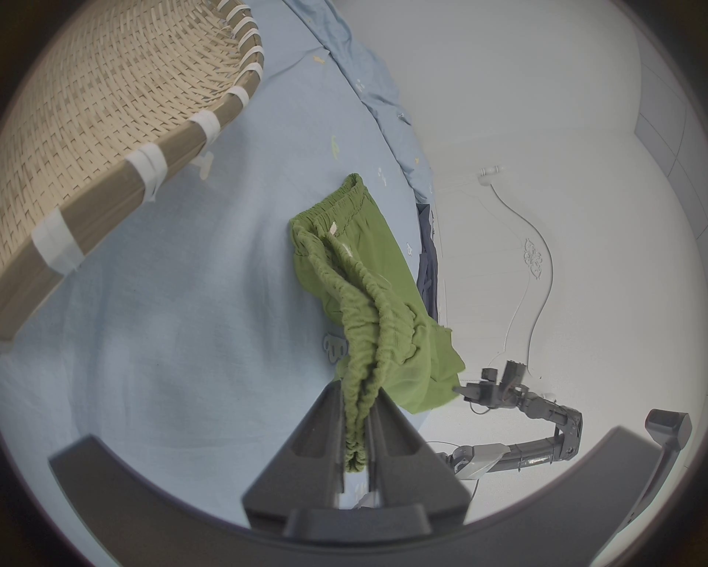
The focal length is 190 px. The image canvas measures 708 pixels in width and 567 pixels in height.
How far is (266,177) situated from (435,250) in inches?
39.18

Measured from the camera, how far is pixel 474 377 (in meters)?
0.79

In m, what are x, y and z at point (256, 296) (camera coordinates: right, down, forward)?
(-0.077, 0.010, 0.142)

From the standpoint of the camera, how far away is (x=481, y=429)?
64.3 cm

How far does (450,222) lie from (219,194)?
1249mm

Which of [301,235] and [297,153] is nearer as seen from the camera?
[301,235]

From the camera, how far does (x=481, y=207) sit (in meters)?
1.01

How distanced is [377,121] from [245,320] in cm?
64.4

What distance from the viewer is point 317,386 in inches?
7.34

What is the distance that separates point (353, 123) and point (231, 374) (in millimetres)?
466

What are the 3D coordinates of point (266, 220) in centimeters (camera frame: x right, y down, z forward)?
(-7.6, -5.5, 15.4)

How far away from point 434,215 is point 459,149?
747 mm

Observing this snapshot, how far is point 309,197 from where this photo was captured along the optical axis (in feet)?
0.67

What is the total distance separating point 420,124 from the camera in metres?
1.26

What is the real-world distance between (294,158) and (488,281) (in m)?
1.05

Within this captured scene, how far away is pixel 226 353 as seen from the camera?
11.5cm

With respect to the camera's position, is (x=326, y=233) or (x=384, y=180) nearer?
(x=326, y=233)

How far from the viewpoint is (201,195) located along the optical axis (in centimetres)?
10.4

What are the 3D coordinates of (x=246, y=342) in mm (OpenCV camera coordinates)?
(-81, 44, 129)

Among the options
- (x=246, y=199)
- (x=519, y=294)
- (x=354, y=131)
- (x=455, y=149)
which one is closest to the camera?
(x=246, y=199)

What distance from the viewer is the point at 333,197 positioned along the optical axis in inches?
8.87

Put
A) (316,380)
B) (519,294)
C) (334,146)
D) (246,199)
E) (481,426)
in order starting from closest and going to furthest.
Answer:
(246,199) → (316,380) → (334,146) → (481,426) → (519,294)

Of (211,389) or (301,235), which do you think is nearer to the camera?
(211,389)
